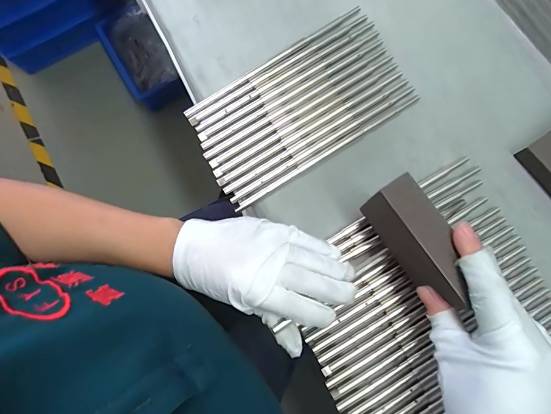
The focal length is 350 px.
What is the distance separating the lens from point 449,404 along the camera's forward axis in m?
0.223

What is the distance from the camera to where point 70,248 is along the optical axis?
0.292 metres

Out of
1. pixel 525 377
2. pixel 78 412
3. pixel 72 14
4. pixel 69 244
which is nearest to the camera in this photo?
pixel 78 412

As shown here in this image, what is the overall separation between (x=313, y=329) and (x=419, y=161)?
189 millimetres

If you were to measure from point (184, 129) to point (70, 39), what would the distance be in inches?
18.95

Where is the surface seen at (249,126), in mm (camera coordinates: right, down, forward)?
(-26, -79, 345)

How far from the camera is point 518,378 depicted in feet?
0.652

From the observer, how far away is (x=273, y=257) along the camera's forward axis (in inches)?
10.57

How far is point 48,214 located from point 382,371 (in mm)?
315

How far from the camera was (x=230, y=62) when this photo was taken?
359 millimetres

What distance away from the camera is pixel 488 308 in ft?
0.698

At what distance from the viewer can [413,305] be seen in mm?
310

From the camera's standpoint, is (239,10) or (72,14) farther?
(72,14)

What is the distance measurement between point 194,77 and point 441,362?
13.04 inches

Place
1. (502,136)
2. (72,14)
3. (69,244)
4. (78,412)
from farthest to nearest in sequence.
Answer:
(72,14)
(502,136)
(69,244)
(78,412)

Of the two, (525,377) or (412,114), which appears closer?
(525,377)

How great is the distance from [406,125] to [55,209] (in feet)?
1.087

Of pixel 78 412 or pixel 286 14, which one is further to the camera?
pixel 286 14

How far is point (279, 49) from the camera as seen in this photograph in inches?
14.13

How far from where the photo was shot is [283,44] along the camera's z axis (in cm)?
36.0

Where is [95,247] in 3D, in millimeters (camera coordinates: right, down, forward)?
(-152, 34, 296)

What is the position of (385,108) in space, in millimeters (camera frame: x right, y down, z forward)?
(110, -98, 348)
